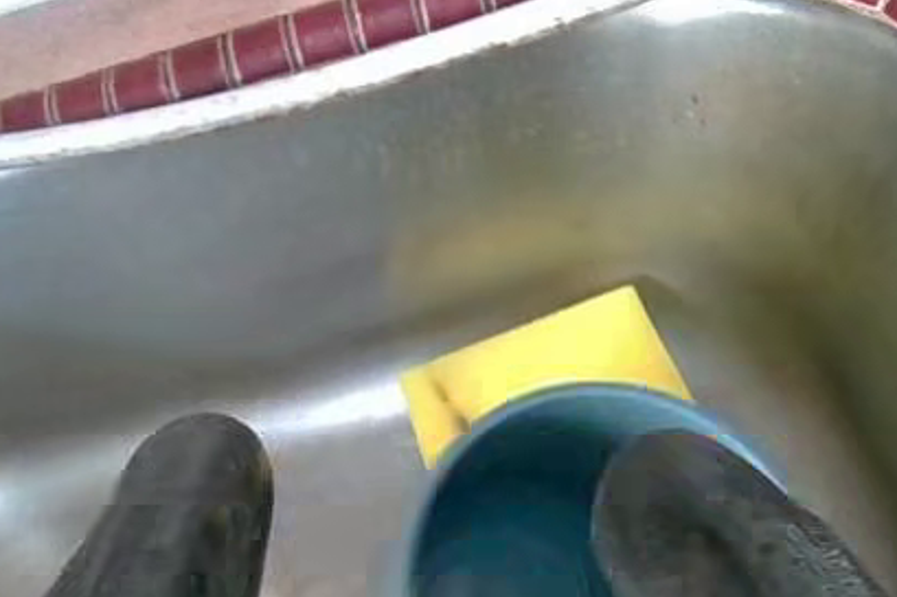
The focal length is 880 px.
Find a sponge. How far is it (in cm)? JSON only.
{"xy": [602, 339], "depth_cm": 31.5}
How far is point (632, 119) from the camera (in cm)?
26.1
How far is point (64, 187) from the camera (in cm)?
27.1
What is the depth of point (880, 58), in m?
0.21
